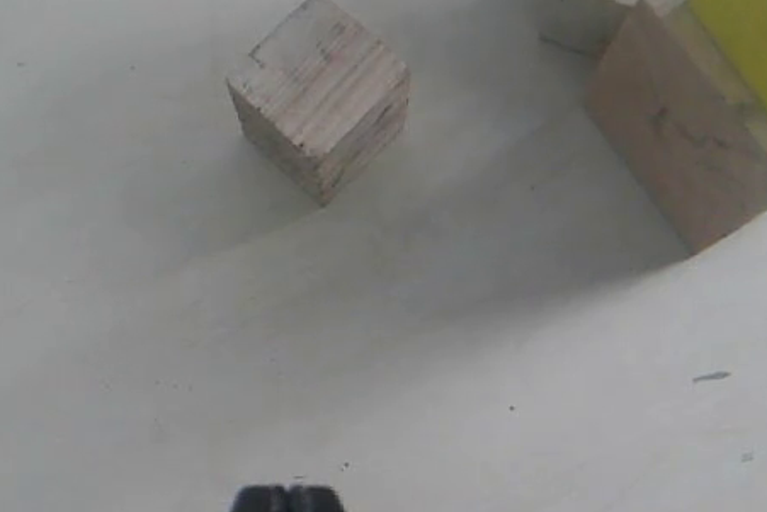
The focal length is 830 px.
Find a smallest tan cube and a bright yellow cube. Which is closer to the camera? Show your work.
Smallest tan cube: pixel (320, 96), depth ≈ 31.0 cm
Bright yellow cube: pixel (762, 5), depth ≈ 24.2 cm
Comparison: 24.2 < 31.0
Closer: bright yellow cube
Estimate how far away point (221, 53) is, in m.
0.370
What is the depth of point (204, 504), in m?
0.336
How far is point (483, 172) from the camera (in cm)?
34.9
